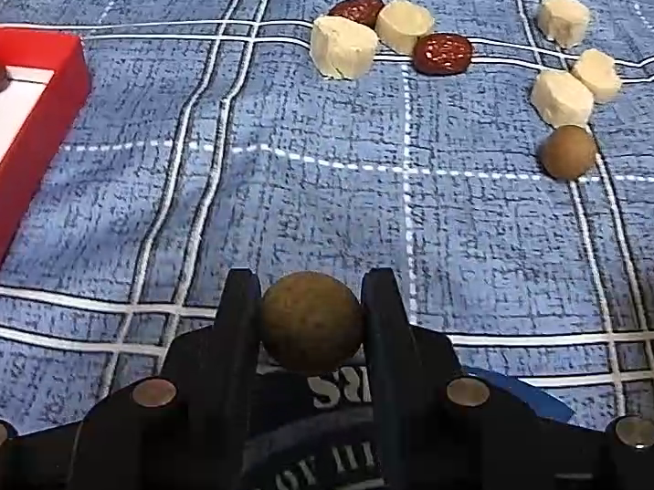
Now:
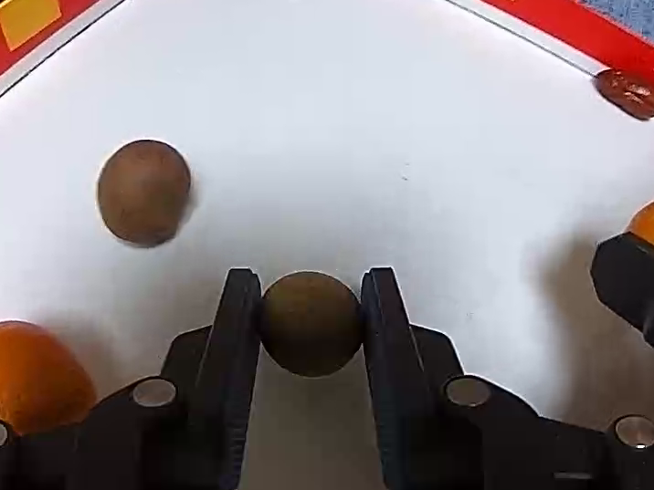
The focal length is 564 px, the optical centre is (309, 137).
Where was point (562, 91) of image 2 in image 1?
out of view
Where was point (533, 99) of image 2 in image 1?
out of view
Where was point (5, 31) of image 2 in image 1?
out of view
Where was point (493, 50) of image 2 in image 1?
out of view
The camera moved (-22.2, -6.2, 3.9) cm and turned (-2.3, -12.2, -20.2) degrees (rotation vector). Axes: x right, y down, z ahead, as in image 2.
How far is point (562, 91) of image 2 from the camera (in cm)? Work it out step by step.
Same point in image 1: out of view, so can't triangulate
Depth ≈ 21.4 cm
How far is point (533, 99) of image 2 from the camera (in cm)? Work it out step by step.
Same point in image 1: out of view, so can't triangulate
Depth ≈ 20.8 cm
